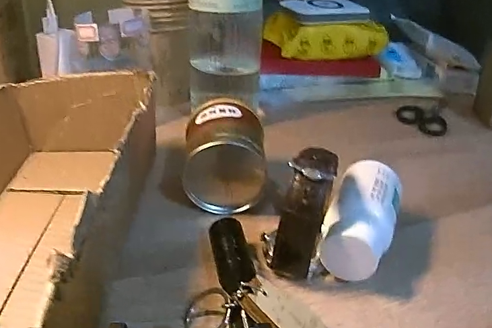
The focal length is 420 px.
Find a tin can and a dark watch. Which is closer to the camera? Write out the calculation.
Tin can: at (225, 161), depth ≈ 25.2 cm
Dark watch: at (306, 215), depth ≈ 20.4 cm
Depths: 20.4 < 25.2
Closer: dark watch
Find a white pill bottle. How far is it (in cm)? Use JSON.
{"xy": [360, 222], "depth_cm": 20.8}
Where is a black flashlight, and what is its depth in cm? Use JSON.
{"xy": [232, 246], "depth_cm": 22.7}
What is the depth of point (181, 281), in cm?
23.0
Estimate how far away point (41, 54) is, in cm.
35.9
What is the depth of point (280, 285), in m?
0.228
